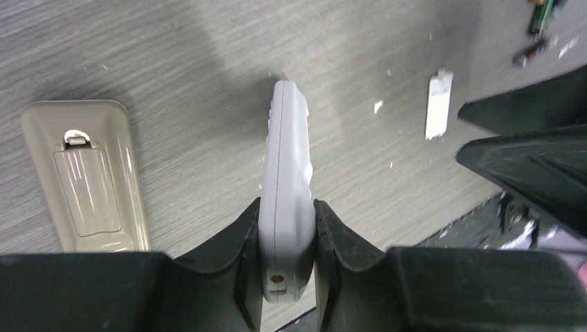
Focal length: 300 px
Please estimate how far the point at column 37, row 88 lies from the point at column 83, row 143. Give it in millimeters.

~39 mm.

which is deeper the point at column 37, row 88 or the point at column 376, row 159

The point at column 376, row 159.

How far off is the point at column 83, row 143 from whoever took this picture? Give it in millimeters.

~158 mm.

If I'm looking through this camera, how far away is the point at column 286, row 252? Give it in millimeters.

~99 mm.

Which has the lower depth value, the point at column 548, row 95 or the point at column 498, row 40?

The point at column 548, row 95.

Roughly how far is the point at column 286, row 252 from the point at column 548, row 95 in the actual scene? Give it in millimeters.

~212 mm.

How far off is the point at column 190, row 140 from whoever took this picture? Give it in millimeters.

~201 mm.

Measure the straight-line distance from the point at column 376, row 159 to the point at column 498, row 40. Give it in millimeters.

~154 mm.

